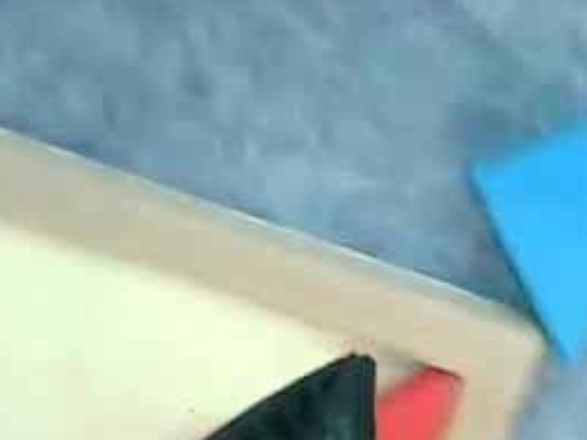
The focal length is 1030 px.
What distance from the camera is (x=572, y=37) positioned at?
147 mm

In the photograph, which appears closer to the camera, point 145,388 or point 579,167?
point 579,167

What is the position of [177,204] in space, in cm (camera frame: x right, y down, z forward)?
(-1.7, -0.2, 16.1)

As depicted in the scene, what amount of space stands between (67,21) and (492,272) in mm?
75

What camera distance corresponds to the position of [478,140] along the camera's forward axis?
6.09 inches

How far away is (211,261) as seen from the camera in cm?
16.0

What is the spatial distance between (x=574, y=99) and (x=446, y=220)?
0.027 m

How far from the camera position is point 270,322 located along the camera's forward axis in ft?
0.535

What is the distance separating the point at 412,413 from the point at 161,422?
0.043 m

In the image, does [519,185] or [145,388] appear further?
[145,388]

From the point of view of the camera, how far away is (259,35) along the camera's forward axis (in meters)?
0.156

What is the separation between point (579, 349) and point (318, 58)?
60 millimetres

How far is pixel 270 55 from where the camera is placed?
15.7 centimetres

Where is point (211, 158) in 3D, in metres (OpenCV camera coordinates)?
(-0.013, -0.010, 0.164)

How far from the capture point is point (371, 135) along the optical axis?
158 millimetres

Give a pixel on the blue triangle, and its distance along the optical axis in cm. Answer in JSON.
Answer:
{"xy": [579, 206], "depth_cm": 14.8}

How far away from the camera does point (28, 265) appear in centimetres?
16.9
